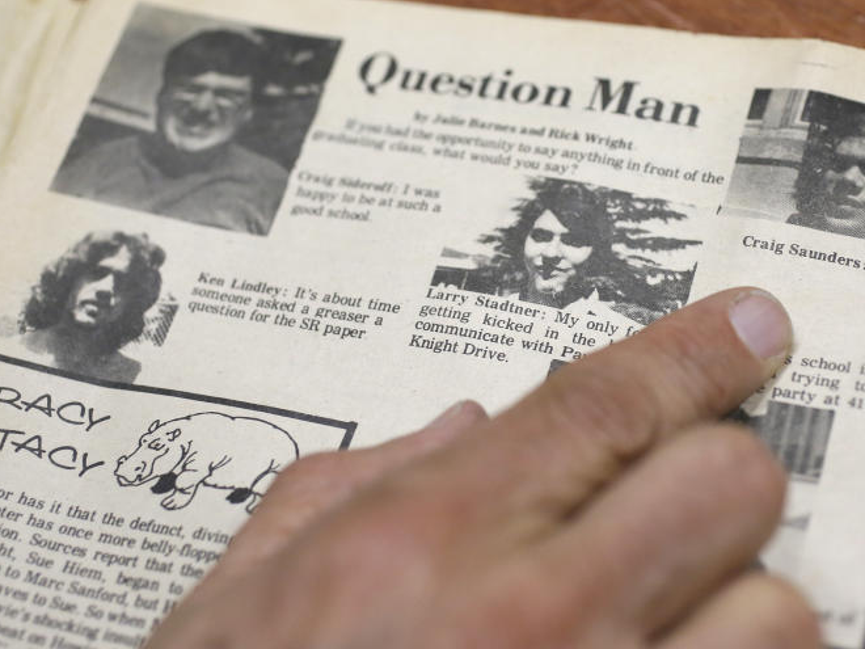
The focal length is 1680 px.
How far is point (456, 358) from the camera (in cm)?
34.2
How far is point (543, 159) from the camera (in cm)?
36.5
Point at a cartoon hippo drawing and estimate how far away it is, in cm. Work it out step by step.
Pixel: (209, 458)
Edges: (114, 468), (298, 451)
Span in pixels = √((298 - 114)² + (468 - 451)²) = 185 px
True span ≈ 3.7 cm
Depth = focal length × true span / span in pixels = 1680 × 3.7 / 185 = 33.6 cm
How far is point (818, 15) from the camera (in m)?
0.373
